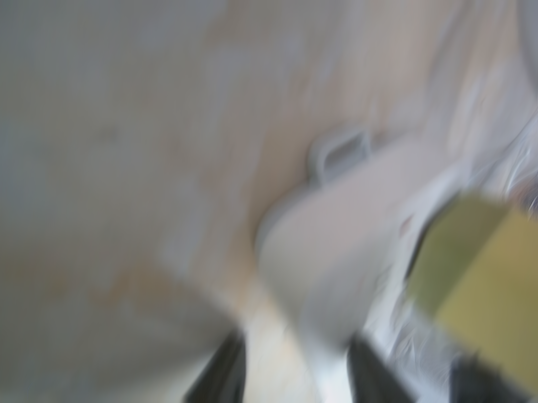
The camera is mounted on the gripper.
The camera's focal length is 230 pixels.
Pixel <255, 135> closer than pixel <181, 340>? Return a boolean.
true

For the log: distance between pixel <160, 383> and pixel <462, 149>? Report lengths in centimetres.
18.6 cm

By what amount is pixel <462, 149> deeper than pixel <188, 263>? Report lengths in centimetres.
6.7 cm

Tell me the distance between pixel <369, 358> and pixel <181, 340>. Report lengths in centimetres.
6.2 cm

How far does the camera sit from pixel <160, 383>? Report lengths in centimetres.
8.1 cm

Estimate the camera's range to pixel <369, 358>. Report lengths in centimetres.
7.1 cm

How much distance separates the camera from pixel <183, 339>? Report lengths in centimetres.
7.6 cm

